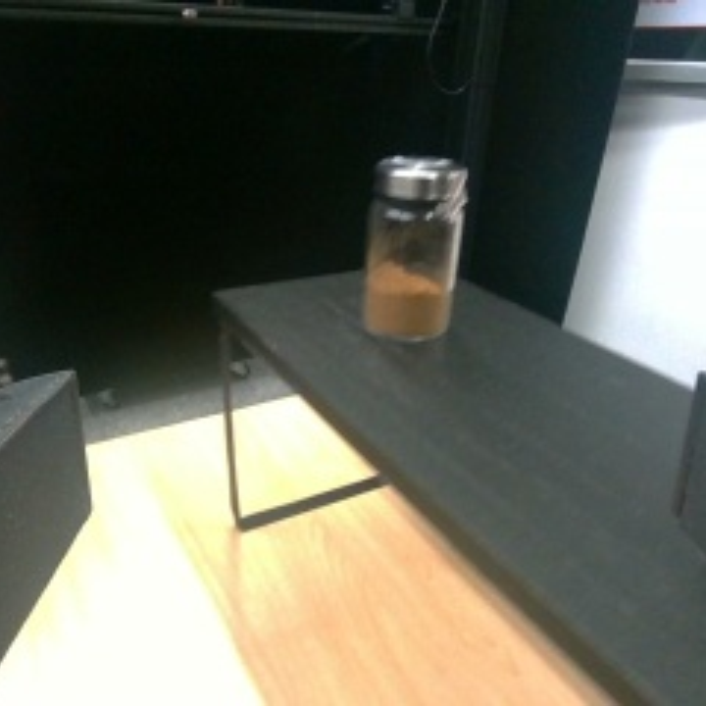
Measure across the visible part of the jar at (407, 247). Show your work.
Actual size ≈ 5.3 cm
Edges: (368, 243), (456, 253)
Apparent size = sqrt((456 - 368)^2 + (253 - 243)^2) = 89 px
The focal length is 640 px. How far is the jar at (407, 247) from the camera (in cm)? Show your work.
Distance from the camera = focal length * actual size / apparent size = 640 * 5.3 / 89 = 38.1 cm
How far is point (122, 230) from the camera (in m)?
1.04
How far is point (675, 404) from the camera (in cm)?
33.5
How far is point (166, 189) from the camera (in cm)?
105.1
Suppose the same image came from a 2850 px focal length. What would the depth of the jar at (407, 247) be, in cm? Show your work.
Distance from the camera = focal length * actual size / apparent size = 2850 * 5.3 / 89 = 169.7 cm
